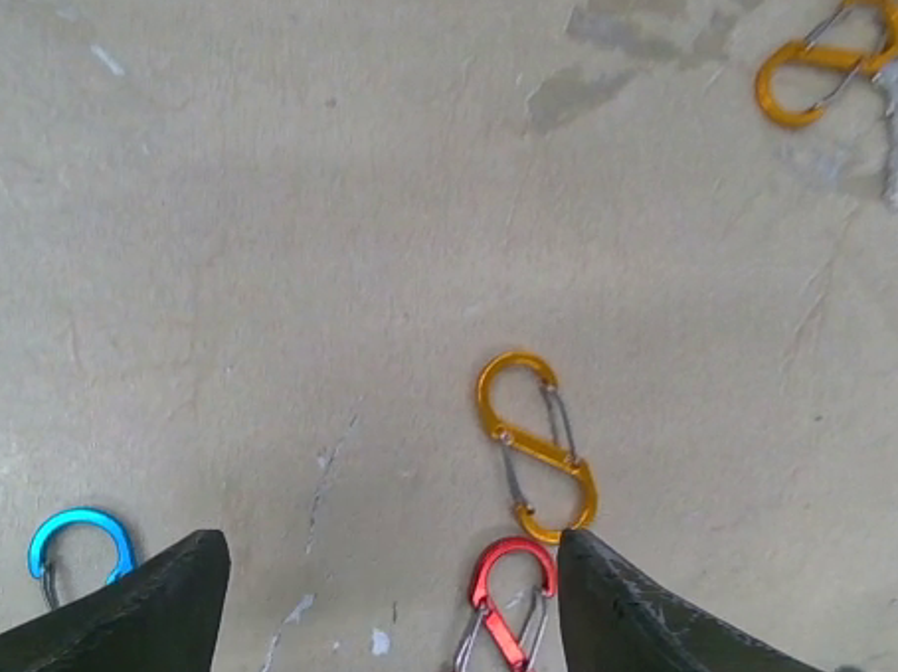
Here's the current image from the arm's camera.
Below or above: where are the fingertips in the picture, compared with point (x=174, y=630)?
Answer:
above
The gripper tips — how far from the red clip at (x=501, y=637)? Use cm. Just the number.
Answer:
6.3
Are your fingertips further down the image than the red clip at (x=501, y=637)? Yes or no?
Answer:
no
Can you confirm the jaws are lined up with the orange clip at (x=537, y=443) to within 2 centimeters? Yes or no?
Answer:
no
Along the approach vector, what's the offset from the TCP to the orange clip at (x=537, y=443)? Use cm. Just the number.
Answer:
4.7
